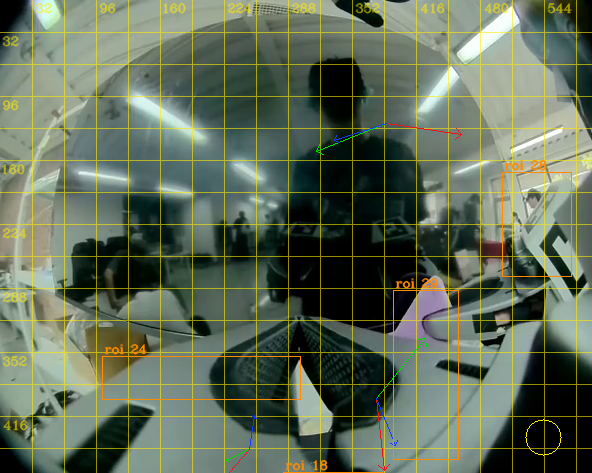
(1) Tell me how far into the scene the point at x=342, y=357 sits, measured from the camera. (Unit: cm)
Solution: 6.2cm.
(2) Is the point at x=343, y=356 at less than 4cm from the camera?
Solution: No.
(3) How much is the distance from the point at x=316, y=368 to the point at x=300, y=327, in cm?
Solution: 2.9cm.
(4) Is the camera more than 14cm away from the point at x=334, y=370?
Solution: No.
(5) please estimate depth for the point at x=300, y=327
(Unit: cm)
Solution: 9.4cm.
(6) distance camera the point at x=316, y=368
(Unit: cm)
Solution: 7.8cm.
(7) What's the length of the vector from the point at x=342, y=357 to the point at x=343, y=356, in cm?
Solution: 0.1cm.
